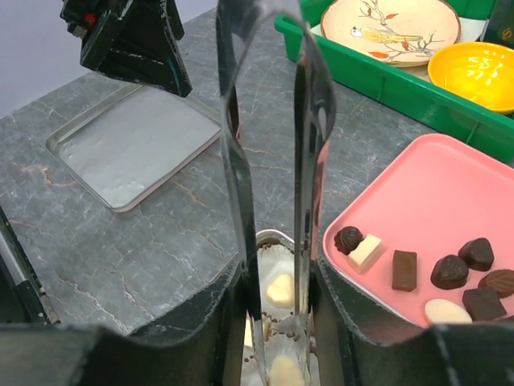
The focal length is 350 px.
Tell me how wide the dark chocolate near (x=450, y=273) is. I need it in centimetres. 3.0 centimetres
From this vantage point, how far off is the dark chocolate near (x=450, y=273), in centimetres? 31.8 centimetres
depth from camera for the pink tray near (x=443, y=195)
I need it in centimetres. 38.0 centimetres
Find the depth of the orange bowl near (x=489, y=74). I need it in centimetres. 42.8 centimetres
